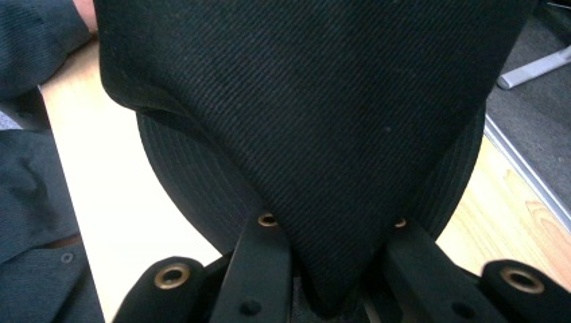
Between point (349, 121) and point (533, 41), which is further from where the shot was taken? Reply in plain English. Point (533, 41) is the farther one.
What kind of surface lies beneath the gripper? It is a pale, light-wood tabletop.
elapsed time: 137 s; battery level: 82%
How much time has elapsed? The elapsed time is 137 s.
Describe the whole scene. A black gripper is pinching a dark, ribbed piece of fabric above a light wooden table. Someone in dark clothing is partly visible on the left. Grey flooring and a metal bar show on the right.
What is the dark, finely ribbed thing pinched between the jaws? It is a piece of black ribbed fabric.
